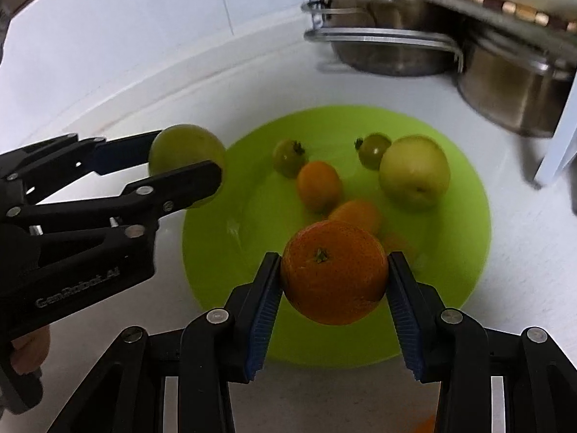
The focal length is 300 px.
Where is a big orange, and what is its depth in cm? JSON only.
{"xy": [334, 275], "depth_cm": 9.5}
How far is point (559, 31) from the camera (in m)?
0.14
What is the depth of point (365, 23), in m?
0.30
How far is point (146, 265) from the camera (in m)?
0.08
